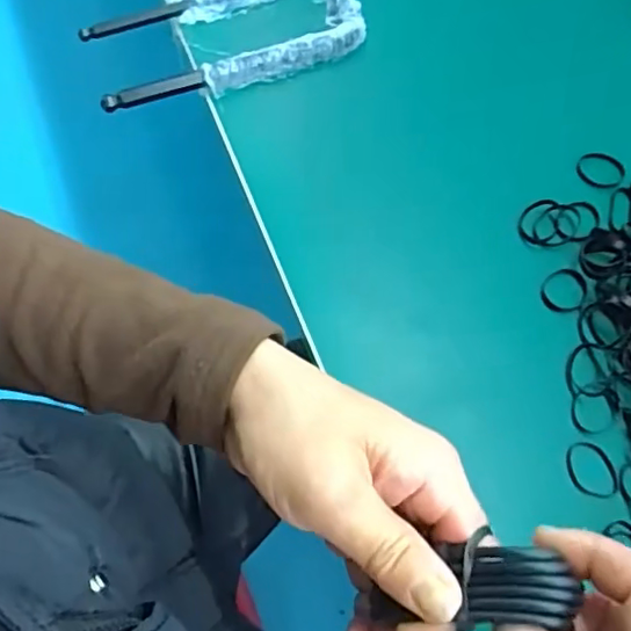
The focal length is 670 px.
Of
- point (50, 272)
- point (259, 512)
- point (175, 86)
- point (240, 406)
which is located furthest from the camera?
point (259, 512)

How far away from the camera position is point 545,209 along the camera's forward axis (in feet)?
1.293

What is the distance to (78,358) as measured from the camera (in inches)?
10.53

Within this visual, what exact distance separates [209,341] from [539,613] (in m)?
0.145

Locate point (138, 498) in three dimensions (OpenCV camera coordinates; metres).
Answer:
(-0.106, 0.110, 0.401)

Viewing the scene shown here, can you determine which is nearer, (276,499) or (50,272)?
(276,499)

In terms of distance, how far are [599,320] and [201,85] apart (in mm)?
274

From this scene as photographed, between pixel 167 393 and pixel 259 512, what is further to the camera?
pixel 259 512

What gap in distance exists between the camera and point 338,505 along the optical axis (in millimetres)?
214

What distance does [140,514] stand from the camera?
392mm

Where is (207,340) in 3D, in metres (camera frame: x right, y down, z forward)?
(-0.041, 0.009, 0.251)

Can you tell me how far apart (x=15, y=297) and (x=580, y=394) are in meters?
0.276

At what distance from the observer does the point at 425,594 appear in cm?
21.2

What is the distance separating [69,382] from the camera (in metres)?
0.280

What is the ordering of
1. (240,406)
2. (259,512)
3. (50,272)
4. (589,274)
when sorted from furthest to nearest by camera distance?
(259,512), (589,274), (50,272), (240,406)

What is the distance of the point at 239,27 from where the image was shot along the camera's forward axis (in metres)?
0.453

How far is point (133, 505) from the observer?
1.284ft

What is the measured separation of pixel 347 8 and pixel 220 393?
1.007 feet

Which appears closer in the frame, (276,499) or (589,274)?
(276,499)

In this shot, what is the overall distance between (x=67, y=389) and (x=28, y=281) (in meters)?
0.048

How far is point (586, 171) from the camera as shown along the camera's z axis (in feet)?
1.344

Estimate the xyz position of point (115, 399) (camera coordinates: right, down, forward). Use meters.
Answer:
(-0.084, 0.035, 0.280)

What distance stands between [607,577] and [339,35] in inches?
13.78
